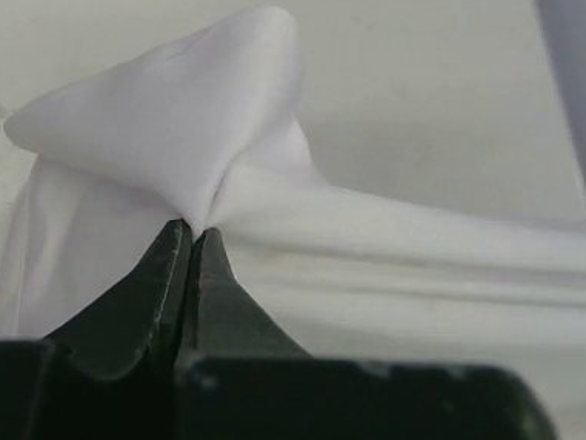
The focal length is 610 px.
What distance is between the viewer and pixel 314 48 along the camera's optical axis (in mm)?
587

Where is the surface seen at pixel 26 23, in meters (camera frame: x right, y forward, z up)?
(-0.210, 0.445, 0.155)

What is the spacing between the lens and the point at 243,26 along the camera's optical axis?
0.191 m

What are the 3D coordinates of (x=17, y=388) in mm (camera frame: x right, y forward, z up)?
(-15, 32, -9)

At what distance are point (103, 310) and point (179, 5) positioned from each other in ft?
1.575

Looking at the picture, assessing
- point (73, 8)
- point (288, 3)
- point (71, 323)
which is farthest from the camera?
point (288, 3)

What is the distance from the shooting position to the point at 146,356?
7.2cm

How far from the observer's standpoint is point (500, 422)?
0.033 m

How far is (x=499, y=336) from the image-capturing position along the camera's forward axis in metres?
0.237

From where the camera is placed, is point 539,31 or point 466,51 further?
point 539,31

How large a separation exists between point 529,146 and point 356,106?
241mm

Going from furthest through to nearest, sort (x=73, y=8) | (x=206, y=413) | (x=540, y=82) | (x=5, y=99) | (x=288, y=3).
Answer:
(x=540, y=82) > (x=288, y=3) > (x=73, y=8) > (x=5, y=99) > (x=206, y=413)

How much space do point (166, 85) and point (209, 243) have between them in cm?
8.4

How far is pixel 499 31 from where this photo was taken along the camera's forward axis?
731 mm

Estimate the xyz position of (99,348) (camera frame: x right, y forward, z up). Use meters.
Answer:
(-0.024, 0.074, -0.016)

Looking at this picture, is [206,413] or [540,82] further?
[540,82]

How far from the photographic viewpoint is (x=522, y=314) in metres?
0.239

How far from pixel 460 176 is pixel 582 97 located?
24.2cm

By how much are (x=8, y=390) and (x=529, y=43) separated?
2.678 feet

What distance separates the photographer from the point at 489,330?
0.235 meters

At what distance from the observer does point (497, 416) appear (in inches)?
1.32

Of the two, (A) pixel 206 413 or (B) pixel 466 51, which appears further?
(B) pixel 466 51

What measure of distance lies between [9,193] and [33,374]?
0.434 m
